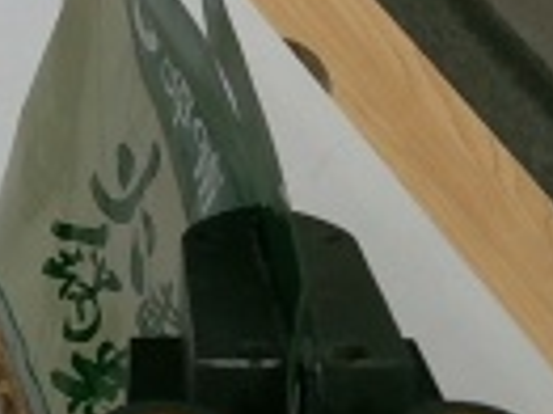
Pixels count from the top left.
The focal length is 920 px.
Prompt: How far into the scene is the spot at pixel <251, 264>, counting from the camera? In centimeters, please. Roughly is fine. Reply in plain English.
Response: The depth is 10 centimeters.

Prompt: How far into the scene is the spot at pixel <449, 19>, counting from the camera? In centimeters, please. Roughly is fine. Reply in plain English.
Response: The depth is 146 centimeters.

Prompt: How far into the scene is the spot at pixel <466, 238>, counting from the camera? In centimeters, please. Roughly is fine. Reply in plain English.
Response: The depth is 46 centimeters.

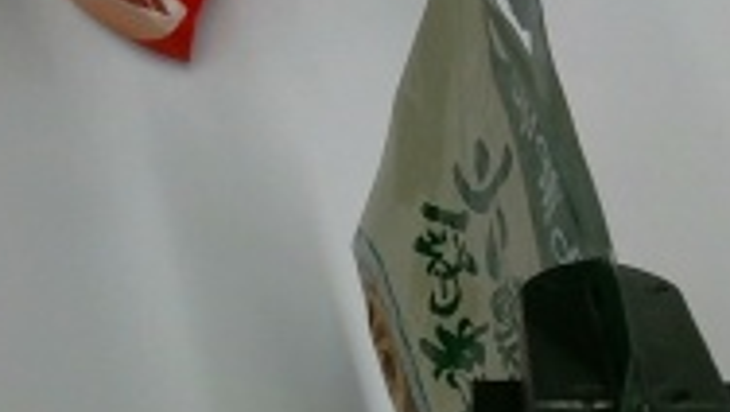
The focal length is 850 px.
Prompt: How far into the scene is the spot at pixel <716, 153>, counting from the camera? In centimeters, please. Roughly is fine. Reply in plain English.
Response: The depth is 35 centimeters.

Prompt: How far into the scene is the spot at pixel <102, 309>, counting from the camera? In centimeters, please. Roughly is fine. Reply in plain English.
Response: The depth is 31 centimeters.

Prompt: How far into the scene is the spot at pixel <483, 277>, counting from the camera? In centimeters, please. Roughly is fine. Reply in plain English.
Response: The depth is 14 centimeters.

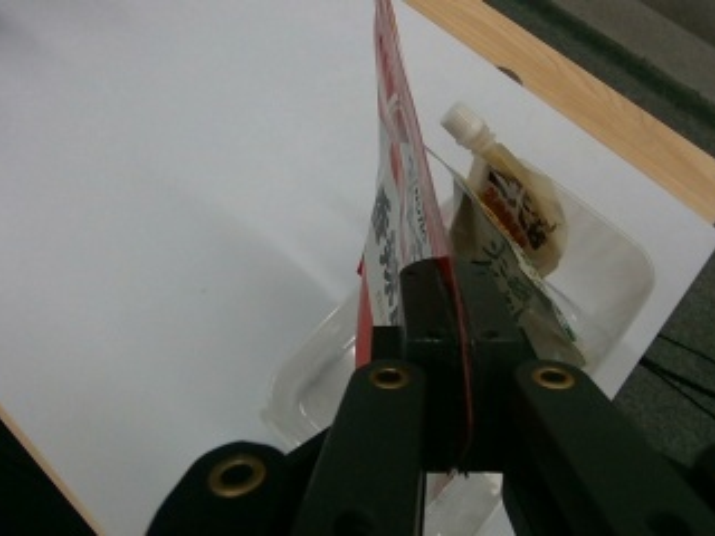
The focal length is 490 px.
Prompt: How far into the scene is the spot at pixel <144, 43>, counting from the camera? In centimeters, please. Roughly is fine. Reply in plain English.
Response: The depth is 48 centimeters.

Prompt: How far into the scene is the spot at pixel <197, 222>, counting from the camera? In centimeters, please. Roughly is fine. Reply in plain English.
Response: The depth is 40 centimeters.

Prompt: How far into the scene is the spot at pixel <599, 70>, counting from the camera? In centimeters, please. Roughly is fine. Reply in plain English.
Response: The depth is 129 centimeters.

